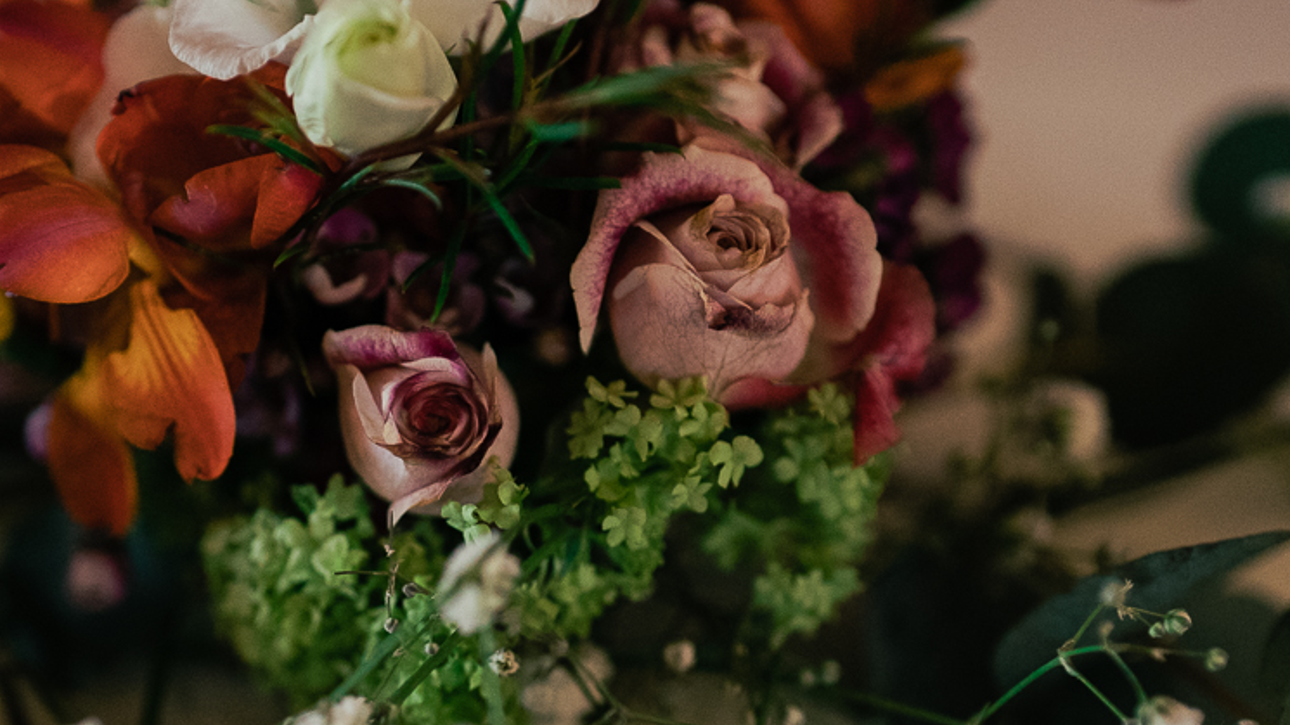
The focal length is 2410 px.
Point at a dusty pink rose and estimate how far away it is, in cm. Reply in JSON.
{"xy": [722, 269], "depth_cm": 27.1}
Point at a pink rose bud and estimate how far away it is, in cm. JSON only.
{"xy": [419, 416], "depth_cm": 27.1}
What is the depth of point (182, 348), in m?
0.277
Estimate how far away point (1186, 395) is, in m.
0.384
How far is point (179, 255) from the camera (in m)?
0.281
